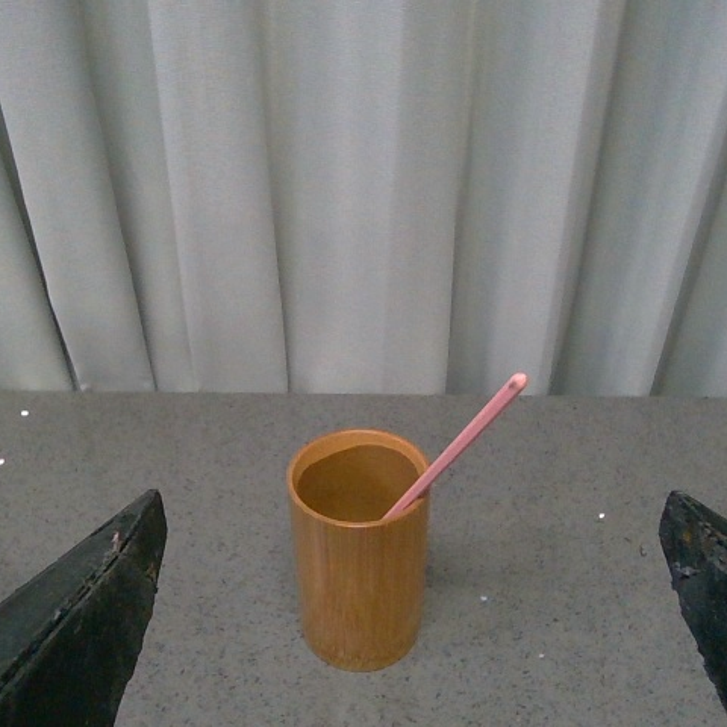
How wide does the hand have to open to take the holder? [cm]
7.5cm
How far does the camera sit from the holder? [cm]
32.5cm
Please, the length of the holder? [cm]
14.8cm
